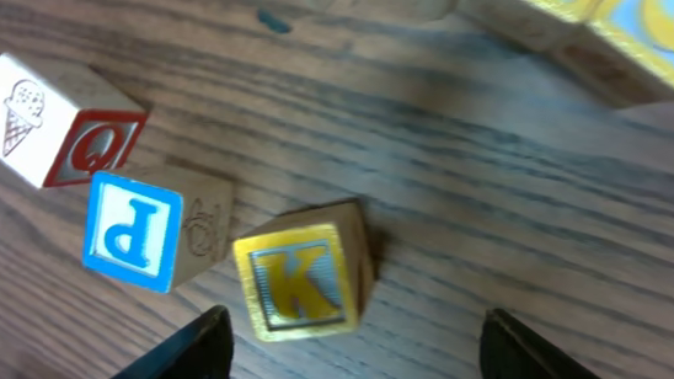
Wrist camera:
Find the depth of the white ice-cream block near (x=49, y=121).
Around 12 cm
I want the one farther from the camera, the point at (x=380, y=362) or the point at (x=555, y=7).
The point at (x=380, y=362)
I'd like the distance from the camera to the point at (x=114, y=33).
Around 14 cm
Which would the camera see as farther away: the point at (x=654, y=126) or the point at (x=71, y=12)?
The point at (x=71, y=12)
How far off is the point at (x=374, y=87) from whoever took this picture?
Around 12 cm
